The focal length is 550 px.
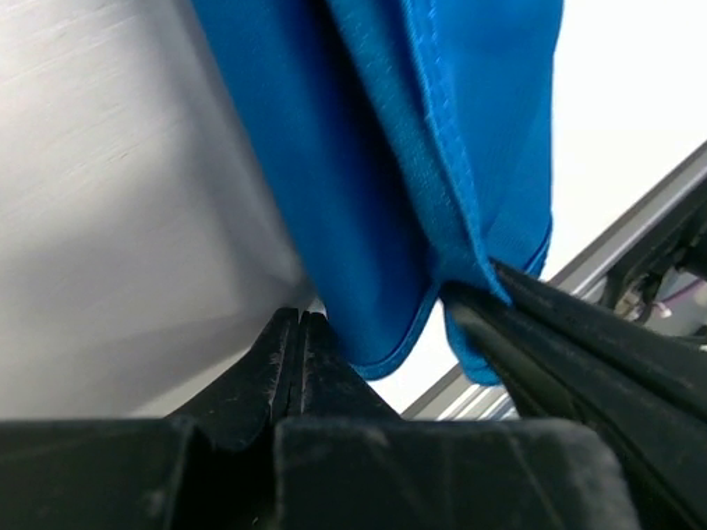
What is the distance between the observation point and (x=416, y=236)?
13.3 centimetres

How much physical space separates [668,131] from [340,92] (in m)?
0.234

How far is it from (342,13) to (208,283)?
6.4cm

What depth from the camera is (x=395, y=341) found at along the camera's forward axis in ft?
0.468

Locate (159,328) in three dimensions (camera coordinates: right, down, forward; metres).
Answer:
(-0.042, 0.014, 0.117)

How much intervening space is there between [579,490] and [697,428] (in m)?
0.074

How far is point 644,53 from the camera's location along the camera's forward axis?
20.7 centimetres

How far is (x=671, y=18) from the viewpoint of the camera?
20.6 cm

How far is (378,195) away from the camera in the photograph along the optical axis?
4.67 inches

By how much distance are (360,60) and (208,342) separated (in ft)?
0.249

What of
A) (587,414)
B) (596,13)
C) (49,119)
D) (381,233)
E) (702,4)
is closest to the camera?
(49,119)

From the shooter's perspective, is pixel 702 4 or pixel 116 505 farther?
pixel 702 4

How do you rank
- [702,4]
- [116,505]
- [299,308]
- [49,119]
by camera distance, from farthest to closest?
[702,4] > [299,308] > [49,119] > [116,505]

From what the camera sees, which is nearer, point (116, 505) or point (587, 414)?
point (116, 505)

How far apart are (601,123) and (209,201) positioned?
0.554ft

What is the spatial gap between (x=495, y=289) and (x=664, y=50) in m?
0.161

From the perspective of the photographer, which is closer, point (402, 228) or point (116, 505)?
point (116, 505)

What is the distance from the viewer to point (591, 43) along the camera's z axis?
0.177m

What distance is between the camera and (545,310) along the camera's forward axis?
0.370ft

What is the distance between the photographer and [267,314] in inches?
5.49

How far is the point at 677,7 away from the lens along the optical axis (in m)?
0.205

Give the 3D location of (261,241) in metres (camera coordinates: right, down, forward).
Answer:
(-0.021, -0.005, 0.124)

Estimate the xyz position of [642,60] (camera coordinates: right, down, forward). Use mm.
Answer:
(108, -77, 209)
